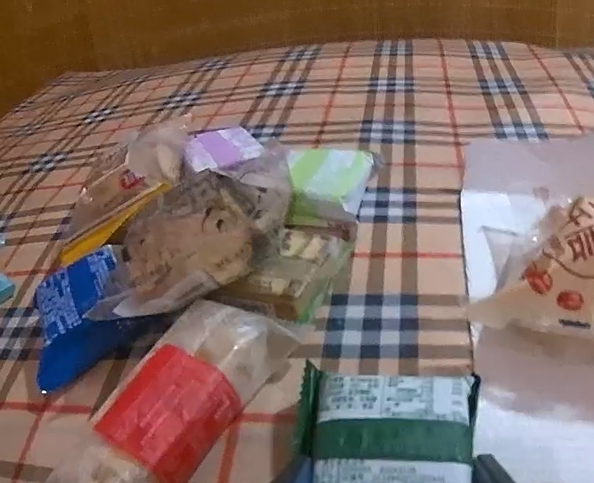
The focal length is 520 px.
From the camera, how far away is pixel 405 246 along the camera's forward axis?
27.6 centimetres

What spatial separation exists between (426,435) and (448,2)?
77.4 centimetres

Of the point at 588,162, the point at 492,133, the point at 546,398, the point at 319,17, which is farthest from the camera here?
the point at 319,17

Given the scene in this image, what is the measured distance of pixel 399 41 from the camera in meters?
0.580

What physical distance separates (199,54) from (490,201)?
62.9 cm

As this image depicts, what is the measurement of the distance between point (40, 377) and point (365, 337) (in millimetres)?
154

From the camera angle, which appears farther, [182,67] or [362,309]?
[182,67]

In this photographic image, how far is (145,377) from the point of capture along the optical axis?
0.193 m

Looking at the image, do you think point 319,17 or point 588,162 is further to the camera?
point 319,17

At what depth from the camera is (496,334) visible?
0.704 ft

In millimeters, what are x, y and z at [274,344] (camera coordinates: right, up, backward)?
(-9, -41, -214)

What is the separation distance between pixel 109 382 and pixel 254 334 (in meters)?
0.077

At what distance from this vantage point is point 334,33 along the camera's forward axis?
776 mm

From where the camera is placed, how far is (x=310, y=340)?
232mm

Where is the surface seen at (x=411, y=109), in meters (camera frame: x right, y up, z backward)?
(0.089, 0.110, -0.423)

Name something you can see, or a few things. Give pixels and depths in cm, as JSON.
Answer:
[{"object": "red label", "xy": [166, 416], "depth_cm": 18.0}, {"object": "pale green packet", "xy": [327, 178], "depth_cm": 29.7}, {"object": "green-and-white banded snack packet", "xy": [390, 437], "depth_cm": 12.2}, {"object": "dark blue foil packet", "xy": [70, 311], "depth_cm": 23.3}]

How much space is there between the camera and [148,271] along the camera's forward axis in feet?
0.725

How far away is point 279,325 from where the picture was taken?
21.8 cm
